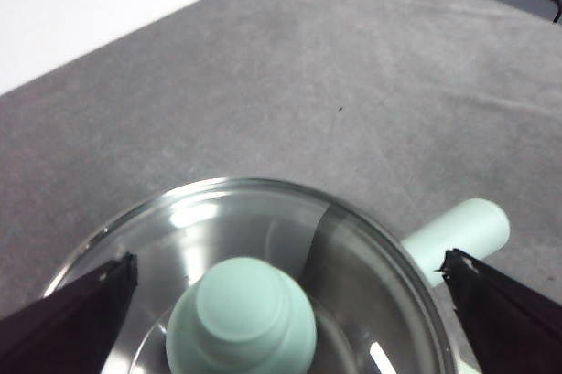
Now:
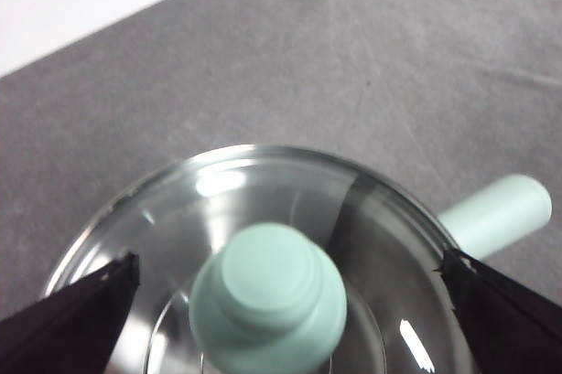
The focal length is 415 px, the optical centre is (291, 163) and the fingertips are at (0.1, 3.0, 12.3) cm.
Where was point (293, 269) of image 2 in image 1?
[264, 300]
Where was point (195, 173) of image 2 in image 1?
[170, 206]
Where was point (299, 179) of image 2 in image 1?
[273, 209]
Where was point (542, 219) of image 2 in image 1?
[500, 241]
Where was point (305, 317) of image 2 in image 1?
[275, 346]
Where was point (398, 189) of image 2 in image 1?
[367, 219]
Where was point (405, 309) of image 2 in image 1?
[374, 331]
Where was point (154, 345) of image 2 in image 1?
out of view
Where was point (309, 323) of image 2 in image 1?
[280, 351]
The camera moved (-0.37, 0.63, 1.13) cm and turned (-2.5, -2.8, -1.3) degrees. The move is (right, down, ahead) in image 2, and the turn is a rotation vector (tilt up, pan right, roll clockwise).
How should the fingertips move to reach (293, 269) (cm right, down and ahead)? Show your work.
Match in image 1: (264, 300)
Lens distortion: small, but the parallax is too slight for a reliable depth
Estimated depth ≈ 11.6 cm
Right of the camera = (x - centre x) * depth / focal length = (293 - 291) * 11.6 / 415 = 0.1 cm
Down from the camera = (y - centre y) * depth / focal length = (269 - 163) * 11.6 / 415 = 3.0 cm
Offset = (right, down, depth) - fingertips = (0.1, 3.0, 11.6) - (0.1, 3.0, 12.3) = (0.0, 0.0, -0.7) cm
Is that point where the fingertips would close? yes
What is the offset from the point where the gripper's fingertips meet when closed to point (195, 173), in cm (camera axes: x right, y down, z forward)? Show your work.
Match in image 1: (170, 206)
Lens distortion: small
Corrected for the turn = (170, 206) rotated by (2.5, 2.8, 1.3) degrees = (191, 185)
Parallax in y = 185 - 173 = 12 px
Pixels from centre = 185 - 163 = 22 px
Depth = (focal length * move down - pixels from centre * move ahead) / parallax = (415 * 0.63 - 22 * 1.13) / 12 = (261.45 - 24.86) / 12 = 236.59 / 12 = 19.7 cm
Right of the camera = (x - centre x) * depth / focal length = (195 - 291) * 19.7 / 415 = -4.6 cm
Down from the camera = (y - centre y) * depth / focal length = (173 - 163) * 19.7 / 415 = 0.5 cm
Offset = (right, down, depth) - fingertips = (-4.6, 0.5, 19.7) - (0.1, 3.0, 12.3) = (-4.7, -2.5, 7.4) cm
Is that point where the fingertips would close? no
